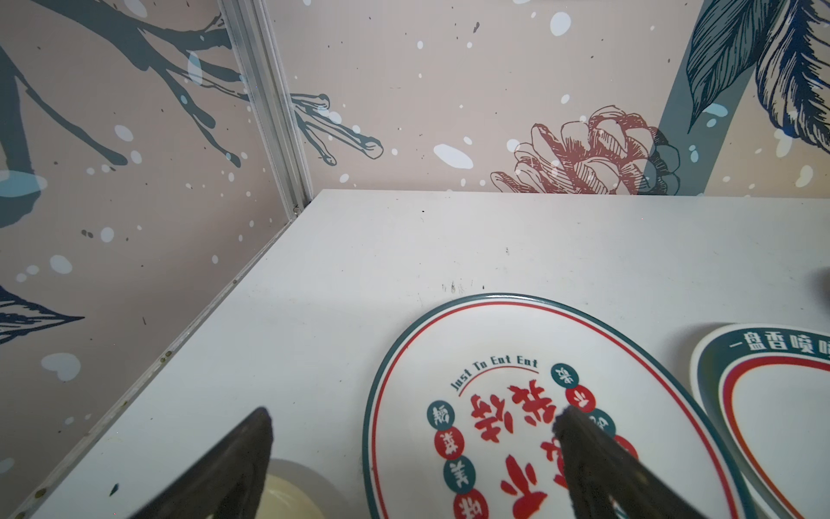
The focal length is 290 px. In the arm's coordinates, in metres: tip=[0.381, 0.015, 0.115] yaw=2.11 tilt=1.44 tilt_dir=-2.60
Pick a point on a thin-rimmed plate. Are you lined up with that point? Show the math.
Thin-rimmed plate: pixel (488, 366)
Where the gripper would land if lowered vertically: below the picture
Offset right in the picture ≈ 0.055 m
Offset up in the picture ≈ 0.087 m
Picture right, in the arm's axes = (cos(yaw), sin(yaw)) = (cos(2.11), sin(2.11)) = (-0.513, 0.858)
Picture up, in the arm's axes = (-sin(yaw), cos(yaw)) = (-0.858, -0.513)
Move = offset right × picture right + offset up × picture up = 0.055 × (-0.513, 0.858) + 0.087 × (-0.858, -0.513) = (-0.103, 0.003) m
Goal = tip + move = (0.381, 0.015) + (-0.103, 0.003) = (0.278, 0.018) m
Length of the move = √((-0.103)² + 0.003²) = 0.103 m
Lined up (within 0.02 m)? 0.103 ≥ 0.02, so no
